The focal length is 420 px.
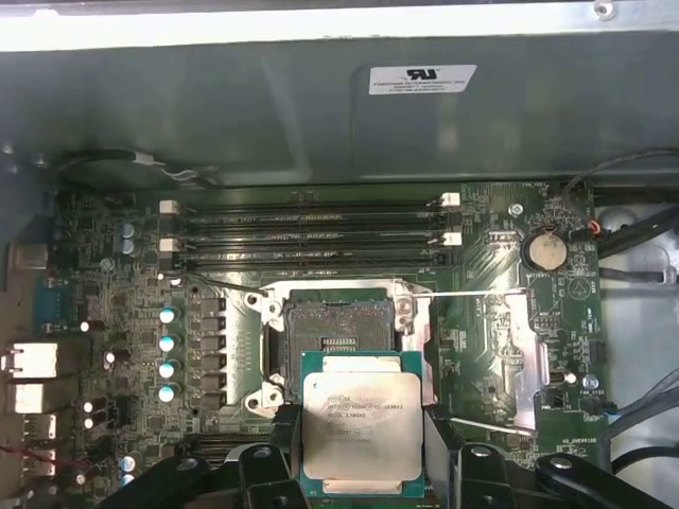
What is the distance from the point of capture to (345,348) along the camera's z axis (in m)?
0.224

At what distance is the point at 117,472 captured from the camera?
0.225m

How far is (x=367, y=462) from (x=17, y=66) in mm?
155

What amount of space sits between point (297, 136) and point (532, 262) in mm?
143

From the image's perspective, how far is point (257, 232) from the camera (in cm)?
23.3

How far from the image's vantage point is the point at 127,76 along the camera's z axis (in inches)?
4.67

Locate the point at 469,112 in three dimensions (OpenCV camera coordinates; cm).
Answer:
(4.7, -5.2, 15.0)

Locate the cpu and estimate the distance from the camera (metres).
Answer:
[362, 418], 0.151 metres

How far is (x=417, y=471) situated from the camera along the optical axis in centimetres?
15.0

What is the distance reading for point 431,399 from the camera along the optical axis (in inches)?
8.55

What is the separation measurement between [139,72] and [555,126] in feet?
0.488

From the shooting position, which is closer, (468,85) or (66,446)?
(468,85)

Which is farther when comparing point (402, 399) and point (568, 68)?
point (402, 399)

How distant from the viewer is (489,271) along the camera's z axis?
230 mm

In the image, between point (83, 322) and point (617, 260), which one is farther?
point (617, 260)

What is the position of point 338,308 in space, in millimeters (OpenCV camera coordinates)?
(1, 26, 226)

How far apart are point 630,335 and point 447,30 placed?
9.09 inches

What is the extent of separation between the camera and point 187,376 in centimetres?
22.9
